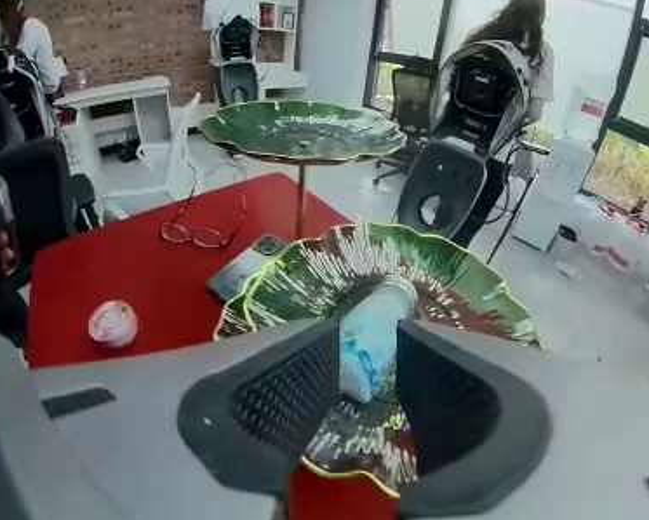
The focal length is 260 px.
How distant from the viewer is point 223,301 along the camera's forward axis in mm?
403

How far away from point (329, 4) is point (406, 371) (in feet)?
12.542

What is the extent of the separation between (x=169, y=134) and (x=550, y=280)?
3.703 m

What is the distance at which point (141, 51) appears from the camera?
6.708ft

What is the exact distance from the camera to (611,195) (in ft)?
4.674

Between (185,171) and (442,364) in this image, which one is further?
(185,171)

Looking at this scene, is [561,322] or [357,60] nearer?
[561,322]

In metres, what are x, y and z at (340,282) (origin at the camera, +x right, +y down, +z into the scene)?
(0.012, 0.018, 0.207)

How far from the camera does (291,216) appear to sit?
561 mm

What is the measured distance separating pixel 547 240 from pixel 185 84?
13.380 ft

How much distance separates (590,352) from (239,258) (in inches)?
73.59

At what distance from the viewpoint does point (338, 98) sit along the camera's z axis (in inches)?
116.54

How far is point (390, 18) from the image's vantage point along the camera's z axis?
2156mm

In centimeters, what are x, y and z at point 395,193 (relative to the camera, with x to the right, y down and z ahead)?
(62.4, -57.0, 220.2)

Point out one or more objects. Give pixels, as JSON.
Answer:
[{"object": "pale blue tube", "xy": [374, 352]}]

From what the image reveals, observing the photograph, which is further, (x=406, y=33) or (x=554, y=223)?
(x=406, y=33)

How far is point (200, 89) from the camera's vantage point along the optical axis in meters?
2.737

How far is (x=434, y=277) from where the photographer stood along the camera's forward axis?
0.699 feet
